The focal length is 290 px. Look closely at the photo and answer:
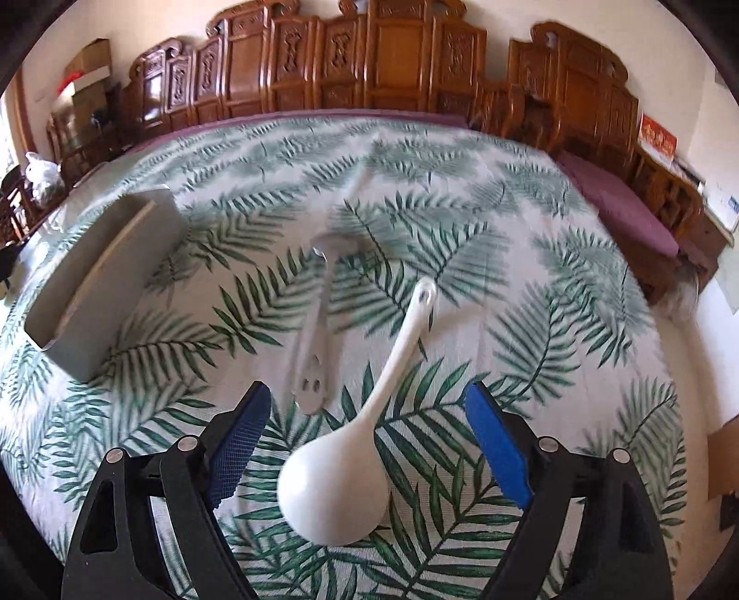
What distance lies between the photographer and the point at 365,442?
124 mm

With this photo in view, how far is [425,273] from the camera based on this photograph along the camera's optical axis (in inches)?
8.54

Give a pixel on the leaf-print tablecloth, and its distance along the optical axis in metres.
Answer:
(553, 323), 0.189 metres

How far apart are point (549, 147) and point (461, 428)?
0.717 metres

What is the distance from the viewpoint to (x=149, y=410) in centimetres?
14.0

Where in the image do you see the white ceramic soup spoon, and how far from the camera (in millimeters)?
[344,460], 111 millimeters

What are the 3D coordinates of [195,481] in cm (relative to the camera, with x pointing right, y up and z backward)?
(-4.5, -4.4, -5.4)

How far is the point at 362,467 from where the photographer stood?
11.2 cm

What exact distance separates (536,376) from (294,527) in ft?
0.557

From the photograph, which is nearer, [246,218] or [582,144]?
[246,218]

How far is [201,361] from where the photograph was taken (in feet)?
0.544

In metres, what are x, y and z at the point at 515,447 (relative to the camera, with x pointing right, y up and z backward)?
(0.044, -0.041, -0.070)

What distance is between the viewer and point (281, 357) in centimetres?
17.1

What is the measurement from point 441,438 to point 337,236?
0.595 ft

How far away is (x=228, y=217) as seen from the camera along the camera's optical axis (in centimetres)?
26.6

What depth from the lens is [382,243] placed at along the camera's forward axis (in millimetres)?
237

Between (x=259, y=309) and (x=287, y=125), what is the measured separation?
484mm

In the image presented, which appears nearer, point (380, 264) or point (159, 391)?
point (159, 391)

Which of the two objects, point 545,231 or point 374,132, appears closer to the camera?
point 545,231
